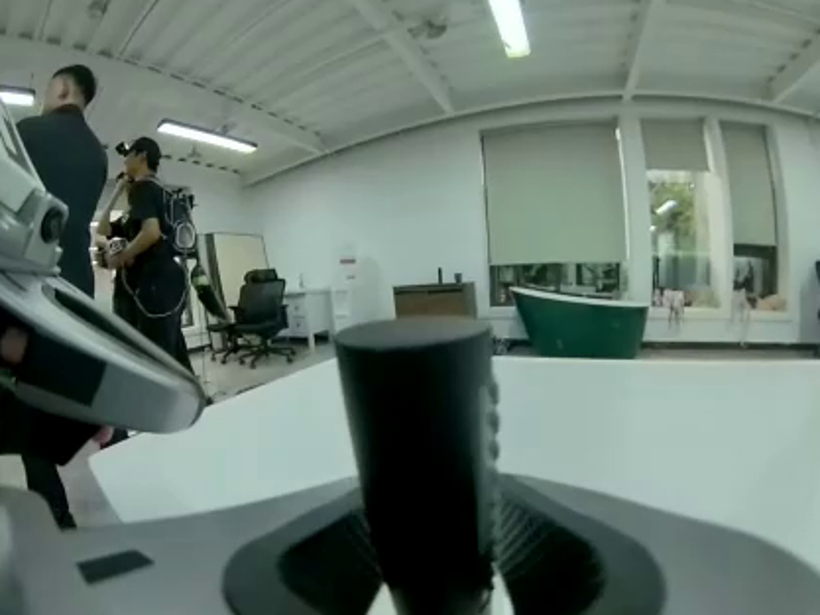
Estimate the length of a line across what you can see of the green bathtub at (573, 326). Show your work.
True size ≈ 104.0 cm
Opposite edges: (522, 320), (641, 336)
Size in pixels = √((641 - 522)² + (336 - 320)²) = 120 px
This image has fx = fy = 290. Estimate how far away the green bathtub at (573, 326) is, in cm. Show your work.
Distance from the camera = focal length · true size / size in pixels = 290 · 104.0 / 120 = 251.3 cm
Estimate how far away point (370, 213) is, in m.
3.53
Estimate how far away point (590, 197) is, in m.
2.80
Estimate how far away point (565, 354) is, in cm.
244.7
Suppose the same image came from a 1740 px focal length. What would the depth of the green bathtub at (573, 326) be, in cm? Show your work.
Distance from the camera = focal length · true size / size in pixels = 1740 · 104.0 / 120 = 1508.0 cm
